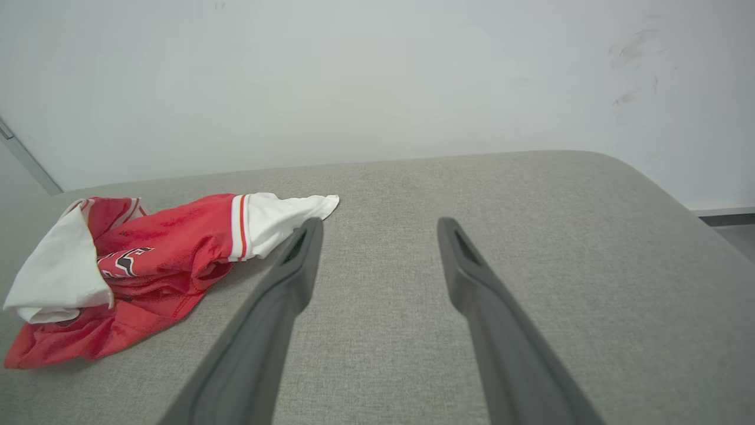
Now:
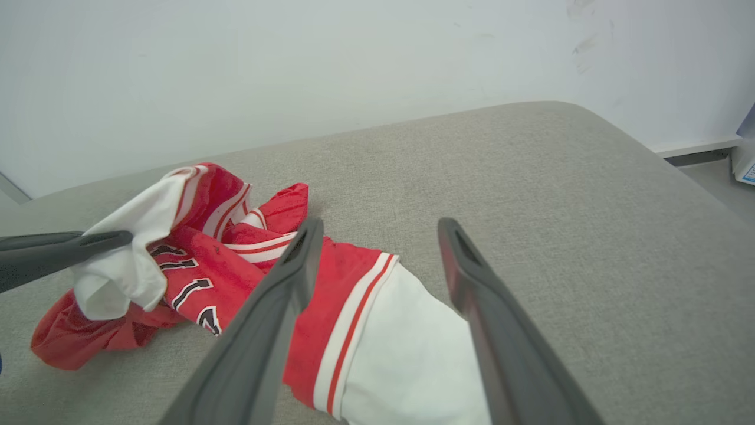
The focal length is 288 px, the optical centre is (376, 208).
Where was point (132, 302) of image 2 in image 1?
moved
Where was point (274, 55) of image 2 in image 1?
[317, 80]
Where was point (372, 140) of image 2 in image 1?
[407, 175]
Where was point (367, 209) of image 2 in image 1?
[403, 249]
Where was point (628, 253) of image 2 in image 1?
[680, 332]
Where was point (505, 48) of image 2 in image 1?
[545, 94]
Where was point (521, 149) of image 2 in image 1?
[563, 202]
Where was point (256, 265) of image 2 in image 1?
hidden
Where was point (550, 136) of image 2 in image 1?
[593, 191]
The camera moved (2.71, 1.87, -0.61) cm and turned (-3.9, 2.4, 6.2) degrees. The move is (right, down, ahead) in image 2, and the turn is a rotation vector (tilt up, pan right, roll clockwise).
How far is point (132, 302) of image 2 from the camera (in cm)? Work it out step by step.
In image 1: it moved, so can't triangulate
Estimated depth ≈ 21.3 cm
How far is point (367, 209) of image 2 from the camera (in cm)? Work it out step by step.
In image 1: (403, 249)
Lens distortion: small
With the camera's turn undone = (403, 249) rotated by (3.9, -2.4, -6.2) degrees = (394, 227)
Parallax in x = 394 - 367 = 27 px
Pixels from centre = 394 - 376 = 18 px
Depth = (focal length × move right - pixels from centre × move ahead) / parallax = (288 × 2.71 - 18 × (-0.61)) / 27 = (780.48 - (-10.98)) / 27 = 791.46 / 27 = 29.3 cm
